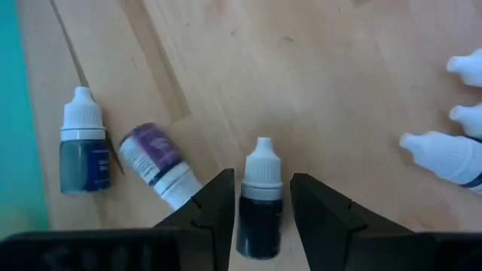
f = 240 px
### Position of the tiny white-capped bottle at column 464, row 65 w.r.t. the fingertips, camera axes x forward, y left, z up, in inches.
[-0.6, -3.0, 1.9]

